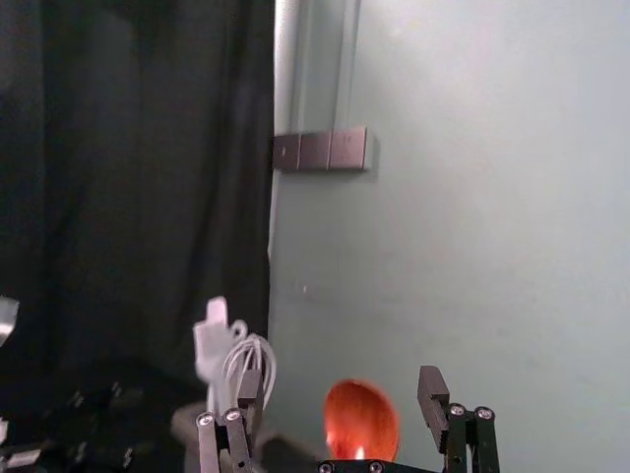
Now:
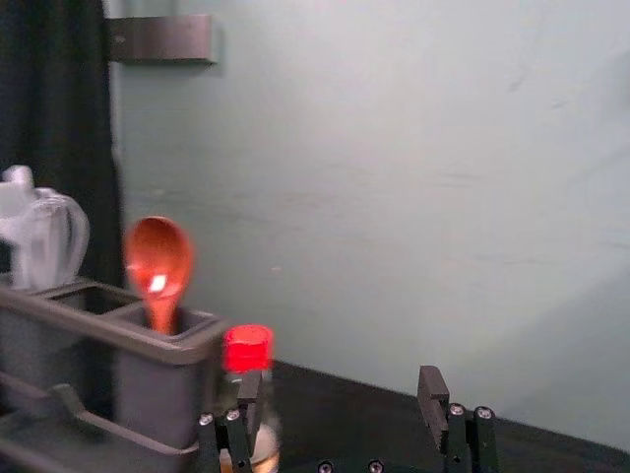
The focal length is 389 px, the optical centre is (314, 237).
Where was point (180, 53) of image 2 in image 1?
[337, 163]
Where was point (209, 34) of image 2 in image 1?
[365, 146]
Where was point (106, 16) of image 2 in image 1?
[273, 133]
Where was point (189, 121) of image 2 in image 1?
[339, 223]
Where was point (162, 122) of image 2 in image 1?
[313, 223]
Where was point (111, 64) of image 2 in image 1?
[273, 172]
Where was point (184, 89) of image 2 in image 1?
[336, 193]
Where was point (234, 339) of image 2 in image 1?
out of view
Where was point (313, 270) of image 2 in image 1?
[469, 391]
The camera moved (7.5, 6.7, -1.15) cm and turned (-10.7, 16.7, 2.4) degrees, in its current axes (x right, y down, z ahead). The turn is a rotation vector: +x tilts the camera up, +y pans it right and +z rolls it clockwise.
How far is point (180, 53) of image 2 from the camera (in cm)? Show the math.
In image 1: (337, 163)
Lens distortion: small
Without the rotation = (337, 163) rotated by (10.7, -16.7, -2.4) degrees = (215, 82)
Disparity in x = 215 - 180 = 35 px
Pixels from centre = 215 - 314 = -99 px
Depth = (focal length * move right - pixels from centre * move ahead) / disparity = (389 * 7.5 - (-99) * (-1.15)) / 35 = (2917.5 - 113.85) / 35 = 2803.65 / 35 = 80.1 cm
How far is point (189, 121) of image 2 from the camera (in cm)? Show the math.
In image 1: (339, 223)
Lens distortion: small
Without the rotation = (339, 223) rotated by (10.7, -16.7, -2.4) degrees = (221, 148)
Disparity in x = 221 - 189 = 32 px
Pixels from centre = 221 - 314 = -93 px
Depth = (focal length * move right - pixels from centre * move ahead) / disparity = (389 * 7.5 - (-93) * (-1.15)) / 32 = (2917.5 - 106.95) / 32 = 2810.55 / 32 = 87.8 cm
